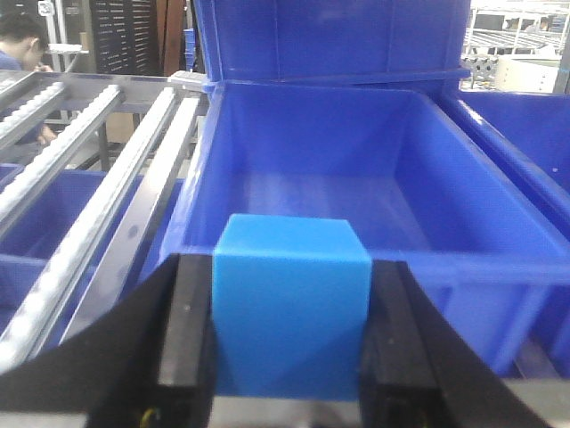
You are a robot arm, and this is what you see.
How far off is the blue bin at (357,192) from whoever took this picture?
Roughly 77.6 centimetres from the viewpoint.
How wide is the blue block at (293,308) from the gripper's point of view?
About 3.4 centimetres across.
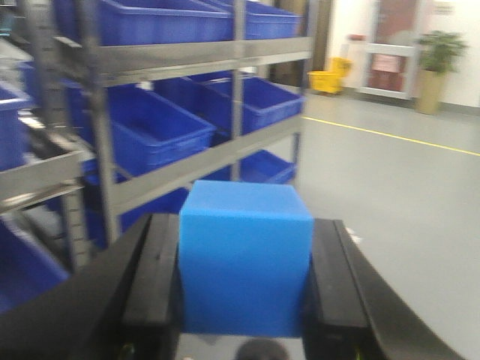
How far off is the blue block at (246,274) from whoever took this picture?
Roughly 9.3 centimetres from the viewpoint.
